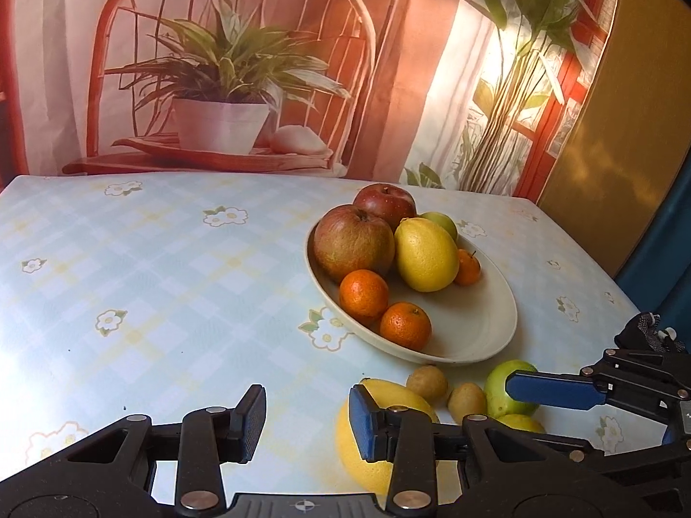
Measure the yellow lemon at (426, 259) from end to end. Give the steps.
Physical size ≈ 6.0 cm
Edges: (426, 218), (427, 292)
Size in pixels = √((427 - 426)² + (292 - 218)²) = 74 px
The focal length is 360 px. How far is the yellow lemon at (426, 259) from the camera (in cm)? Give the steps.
Depth = focal length × physical size / size in pixels = 360 × 6.0 / 74 = 29.2 cm
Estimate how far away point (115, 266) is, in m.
0.270
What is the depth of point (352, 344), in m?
0.257
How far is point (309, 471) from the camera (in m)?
0.187
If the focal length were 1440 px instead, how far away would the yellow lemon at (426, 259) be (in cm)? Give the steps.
Depth = focal length × physical size / size in pixels = 1440 × 6.0 / 74 = 116.8 cm
